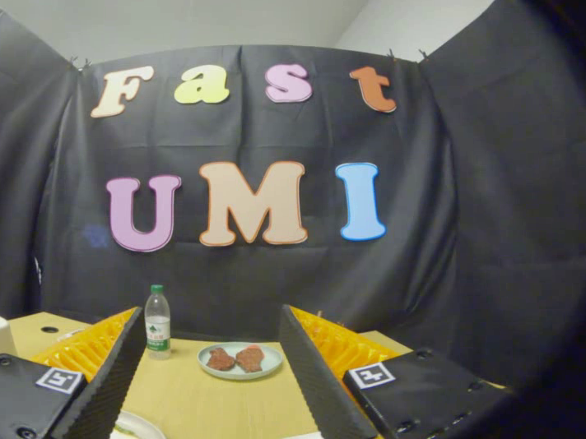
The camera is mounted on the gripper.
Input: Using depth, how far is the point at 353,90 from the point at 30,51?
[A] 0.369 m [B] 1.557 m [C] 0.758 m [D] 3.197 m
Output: [B] 1.557 m
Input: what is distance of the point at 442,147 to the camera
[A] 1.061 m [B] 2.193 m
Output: [A] 1.061 m
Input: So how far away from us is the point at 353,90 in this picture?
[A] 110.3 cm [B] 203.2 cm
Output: [A] 110.3 cm
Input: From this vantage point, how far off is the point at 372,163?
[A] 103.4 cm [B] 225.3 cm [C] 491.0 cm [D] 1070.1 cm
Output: [A] 103.4 cm
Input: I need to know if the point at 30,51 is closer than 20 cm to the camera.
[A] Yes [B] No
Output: [B] No
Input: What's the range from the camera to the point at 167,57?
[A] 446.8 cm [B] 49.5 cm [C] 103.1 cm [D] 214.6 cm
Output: [C] 103.1 cm
